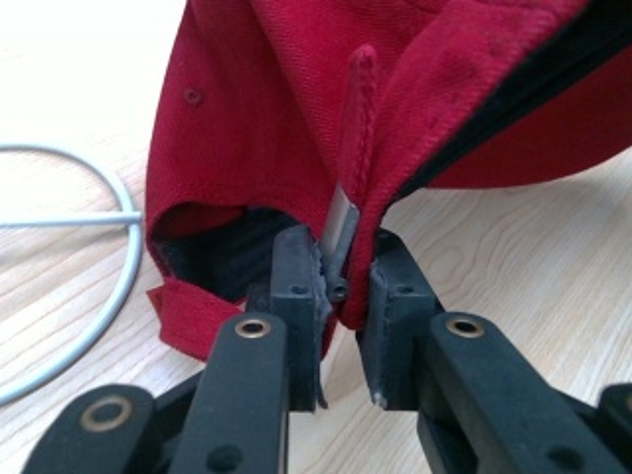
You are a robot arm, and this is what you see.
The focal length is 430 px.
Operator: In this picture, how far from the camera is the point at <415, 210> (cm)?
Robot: 22.5cm
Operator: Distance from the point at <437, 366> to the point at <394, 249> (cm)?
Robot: 3.3cm
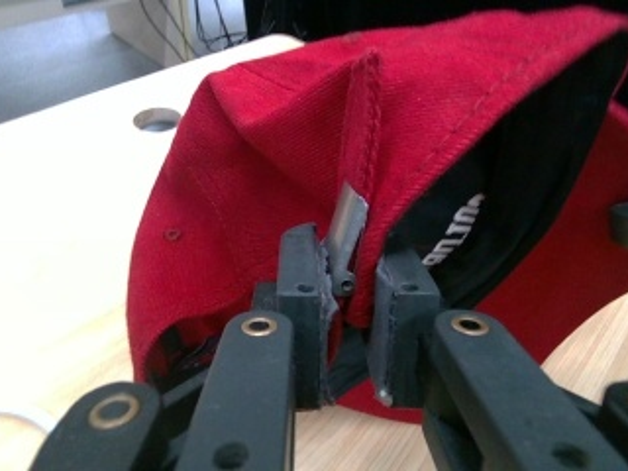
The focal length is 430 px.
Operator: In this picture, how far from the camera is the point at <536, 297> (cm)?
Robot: 18.7cm
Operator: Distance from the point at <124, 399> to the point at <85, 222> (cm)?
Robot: 30.5cm
